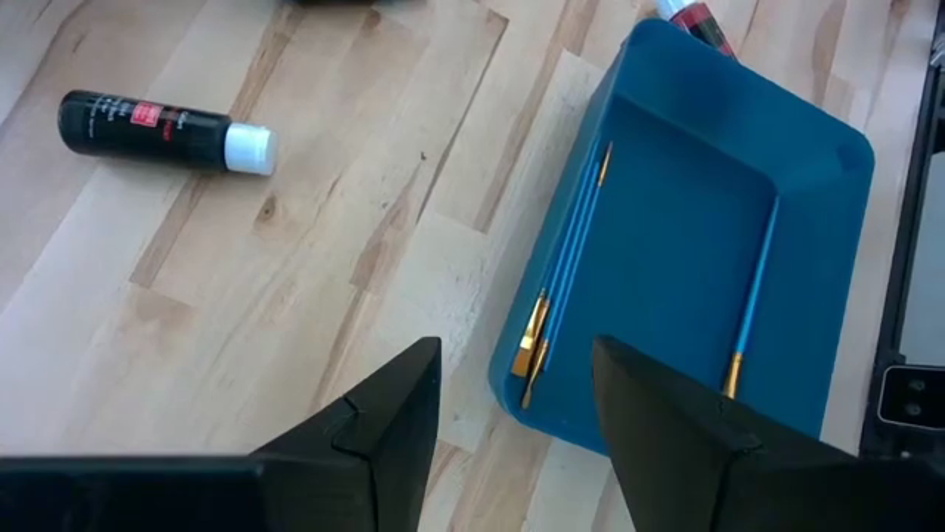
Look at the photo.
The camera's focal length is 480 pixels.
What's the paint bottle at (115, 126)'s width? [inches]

approx. 1.2 inches

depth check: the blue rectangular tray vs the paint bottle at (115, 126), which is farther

the blue rectangular tray

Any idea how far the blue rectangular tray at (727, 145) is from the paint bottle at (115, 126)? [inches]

approx. 15.5 inches

